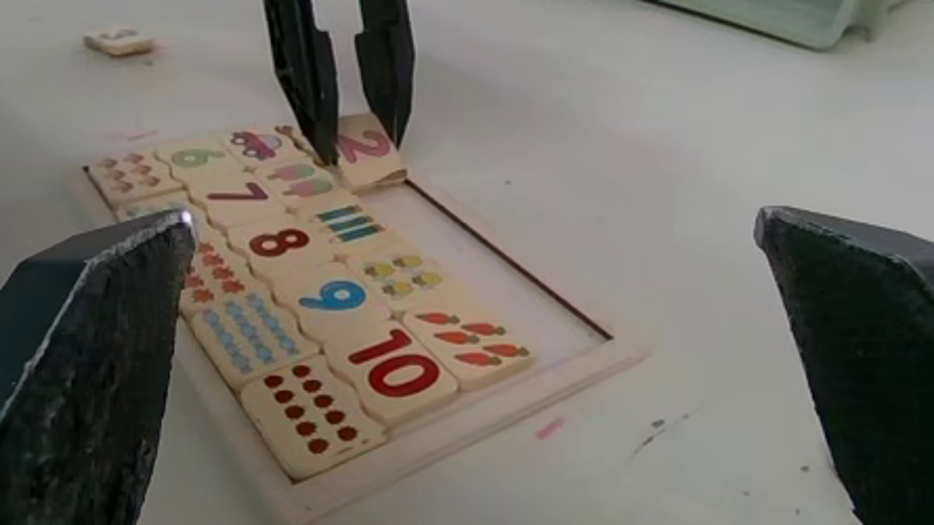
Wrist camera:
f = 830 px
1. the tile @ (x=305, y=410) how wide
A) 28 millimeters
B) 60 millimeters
A
